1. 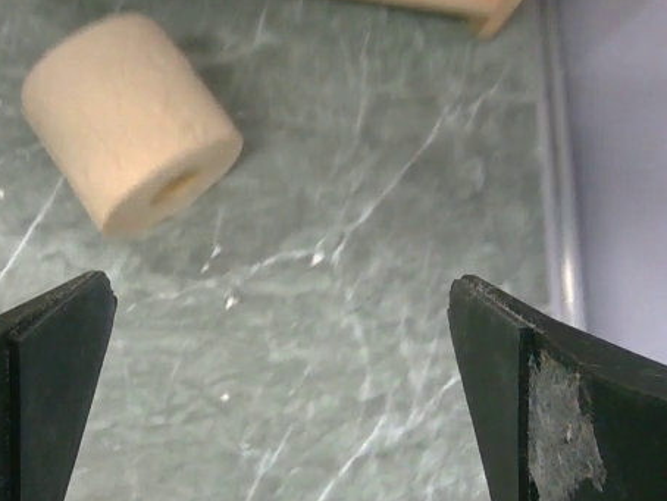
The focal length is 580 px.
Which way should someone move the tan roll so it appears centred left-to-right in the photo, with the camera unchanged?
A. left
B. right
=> B
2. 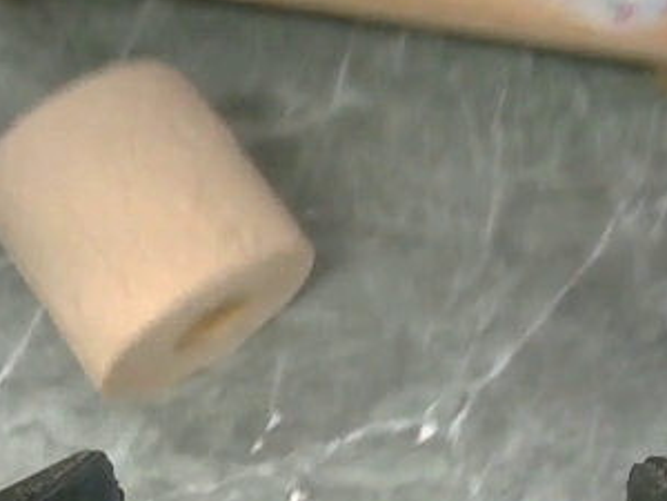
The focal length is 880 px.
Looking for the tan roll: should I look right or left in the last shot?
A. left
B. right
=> A
